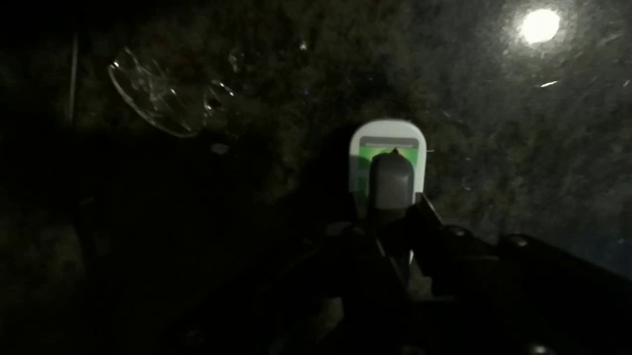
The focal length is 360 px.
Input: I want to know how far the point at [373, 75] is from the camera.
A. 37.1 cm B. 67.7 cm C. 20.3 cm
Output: C.
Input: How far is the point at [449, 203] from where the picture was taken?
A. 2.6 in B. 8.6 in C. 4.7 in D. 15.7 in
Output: B.
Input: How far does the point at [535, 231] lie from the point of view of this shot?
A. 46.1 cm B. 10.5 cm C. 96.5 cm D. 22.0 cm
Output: D.
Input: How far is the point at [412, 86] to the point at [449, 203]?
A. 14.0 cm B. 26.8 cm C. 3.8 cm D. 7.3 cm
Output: D.
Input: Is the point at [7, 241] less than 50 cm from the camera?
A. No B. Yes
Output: B.
